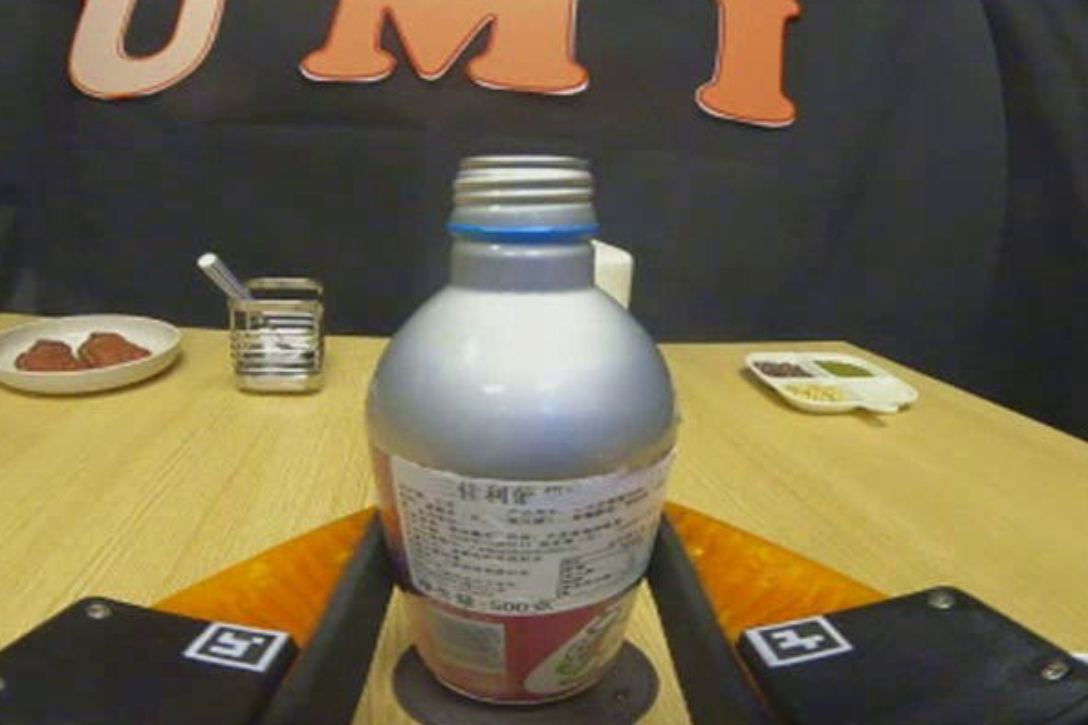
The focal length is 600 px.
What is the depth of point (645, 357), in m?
0.110
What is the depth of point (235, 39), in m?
0.692
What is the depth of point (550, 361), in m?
0.101
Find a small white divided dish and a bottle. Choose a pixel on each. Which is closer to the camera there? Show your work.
Small white divided dish: at (830, 379), depth ≈ 56.1 cm
Bottle: at (522, 427), depth ≈ 9.7 cm
Comparison: 9.7 < 56.1
Answer: bottle
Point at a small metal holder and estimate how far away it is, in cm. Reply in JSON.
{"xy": [275, 334], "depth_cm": 48.1}
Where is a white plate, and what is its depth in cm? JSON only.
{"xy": [79, 352], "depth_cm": 48.3}
